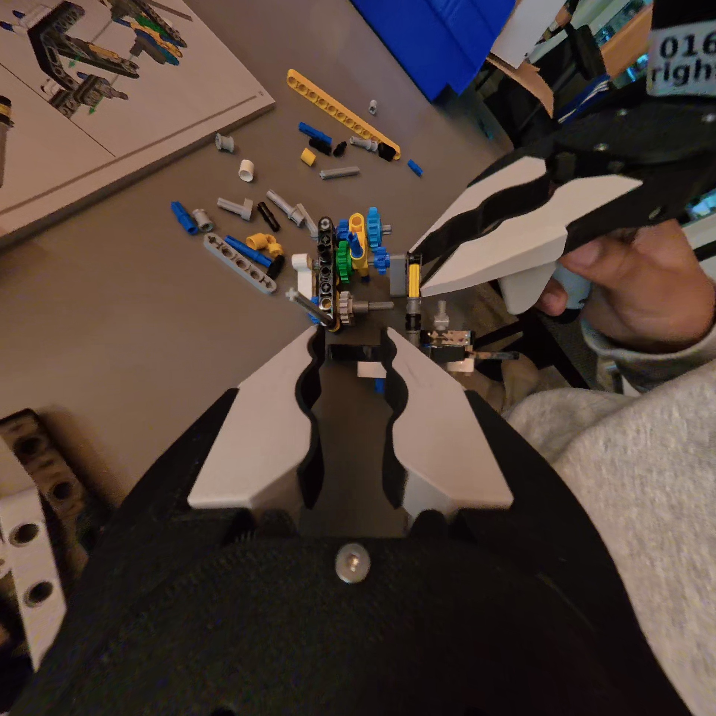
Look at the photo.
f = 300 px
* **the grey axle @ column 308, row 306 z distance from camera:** 5.0 in
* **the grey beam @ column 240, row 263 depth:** 5.9 in
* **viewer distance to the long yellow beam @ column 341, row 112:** 9.0 in
